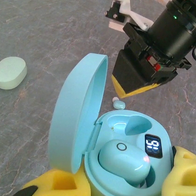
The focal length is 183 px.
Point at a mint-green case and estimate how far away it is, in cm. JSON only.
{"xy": [9, 73], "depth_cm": 28.8}
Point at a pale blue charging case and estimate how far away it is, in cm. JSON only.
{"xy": [78, 118], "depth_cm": 5.9}
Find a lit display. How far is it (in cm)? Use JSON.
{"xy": [153, 146], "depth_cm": 8.7}
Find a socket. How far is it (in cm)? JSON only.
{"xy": [133, 124], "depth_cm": 10.9}
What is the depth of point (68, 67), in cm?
35.8
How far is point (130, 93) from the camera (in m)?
0.250
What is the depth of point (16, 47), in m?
0.358
